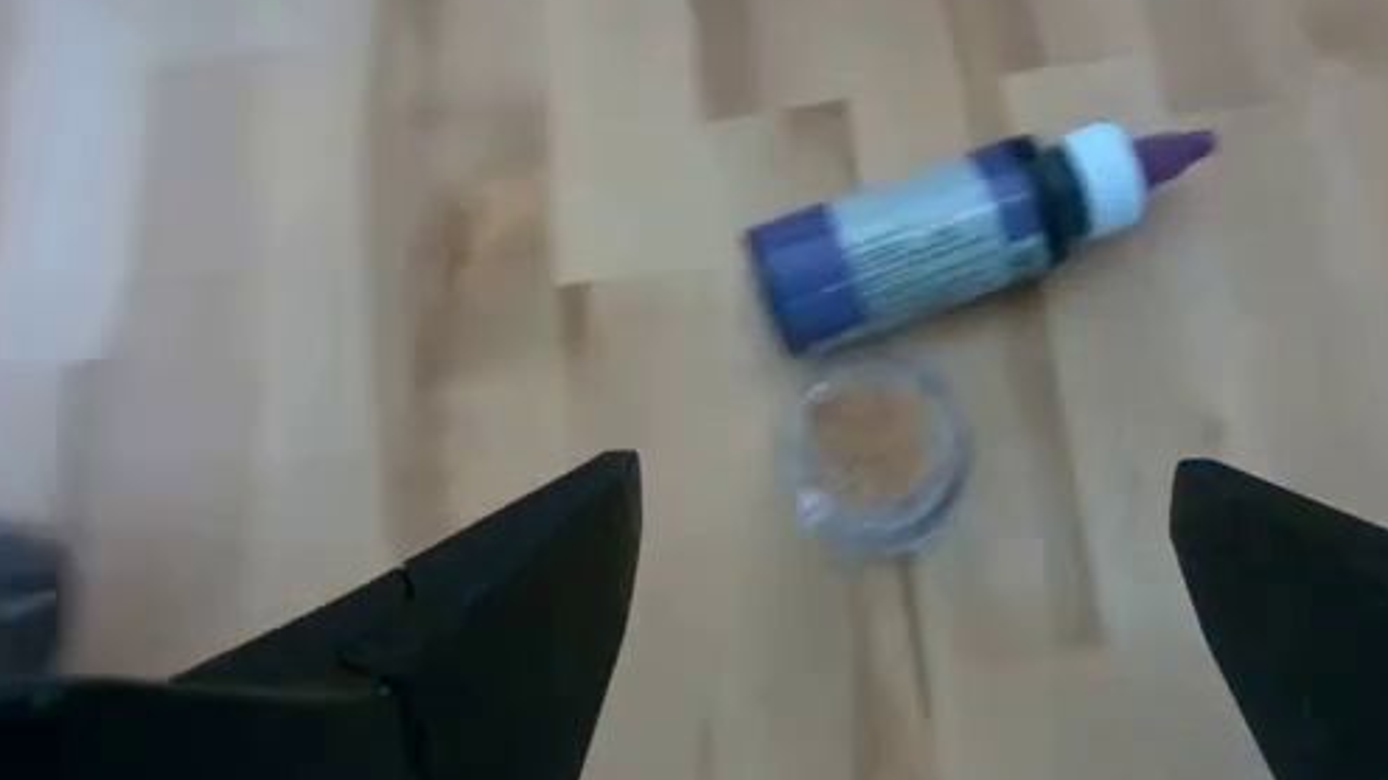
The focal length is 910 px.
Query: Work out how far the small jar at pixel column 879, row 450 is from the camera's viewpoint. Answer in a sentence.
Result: In this image, the depth of the small jar at pixel column 879, row 450 is roughly 17.6 cm.
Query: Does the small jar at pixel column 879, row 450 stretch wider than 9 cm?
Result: No.
